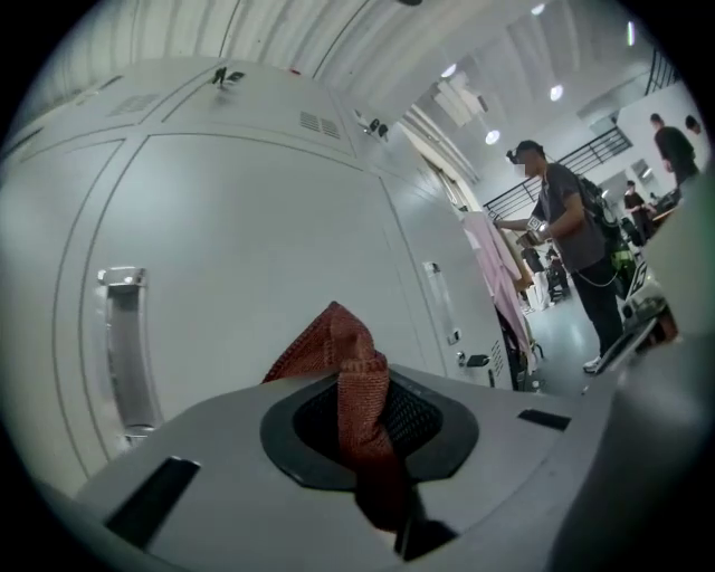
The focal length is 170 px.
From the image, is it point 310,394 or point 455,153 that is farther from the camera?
point 455,153

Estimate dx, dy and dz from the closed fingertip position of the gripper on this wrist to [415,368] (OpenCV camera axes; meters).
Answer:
(0.045, 0.026, 0.037)

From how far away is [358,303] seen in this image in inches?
5.40

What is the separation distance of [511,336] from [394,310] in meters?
1.026

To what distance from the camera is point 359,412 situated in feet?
0.263

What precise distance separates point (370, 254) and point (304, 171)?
0.369 ft

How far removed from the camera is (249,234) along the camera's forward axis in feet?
0.348

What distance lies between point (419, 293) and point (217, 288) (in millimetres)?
185

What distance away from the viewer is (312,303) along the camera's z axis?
11.7cm

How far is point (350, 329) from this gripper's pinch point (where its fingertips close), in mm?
29

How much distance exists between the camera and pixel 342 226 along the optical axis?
0.155 metres

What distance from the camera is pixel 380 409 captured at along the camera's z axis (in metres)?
0.082

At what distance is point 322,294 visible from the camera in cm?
12.3

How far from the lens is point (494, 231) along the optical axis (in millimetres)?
818

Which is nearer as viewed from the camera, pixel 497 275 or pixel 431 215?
pixel 431 215

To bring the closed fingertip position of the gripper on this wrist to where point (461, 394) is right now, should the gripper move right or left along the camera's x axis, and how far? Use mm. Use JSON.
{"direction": "right", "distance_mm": 39}

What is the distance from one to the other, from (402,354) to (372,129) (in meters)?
0.410

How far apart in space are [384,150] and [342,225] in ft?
0.893

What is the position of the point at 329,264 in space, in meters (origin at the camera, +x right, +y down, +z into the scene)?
(-0.025, -0.017, 0.135)

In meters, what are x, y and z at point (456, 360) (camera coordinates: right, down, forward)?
(0.122, 0.095, 0.185)

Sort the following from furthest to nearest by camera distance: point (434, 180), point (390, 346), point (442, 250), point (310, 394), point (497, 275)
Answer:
point (497, 275), point (434, 180), point (442, 250), point (390, 346), point (310, 394)

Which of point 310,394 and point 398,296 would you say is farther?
point 398,296

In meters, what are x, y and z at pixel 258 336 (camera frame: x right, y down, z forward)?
(-0.061, 0.032, 0.091)

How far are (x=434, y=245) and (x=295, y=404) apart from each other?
258 mm

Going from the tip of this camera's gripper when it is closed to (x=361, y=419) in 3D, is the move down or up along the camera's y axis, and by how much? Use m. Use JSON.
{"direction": "down", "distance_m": 0.022}

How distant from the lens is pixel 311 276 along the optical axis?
0.123m

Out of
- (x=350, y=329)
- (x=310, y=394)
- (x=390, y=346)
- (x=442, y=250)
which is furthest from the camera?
(x=442, y=250)
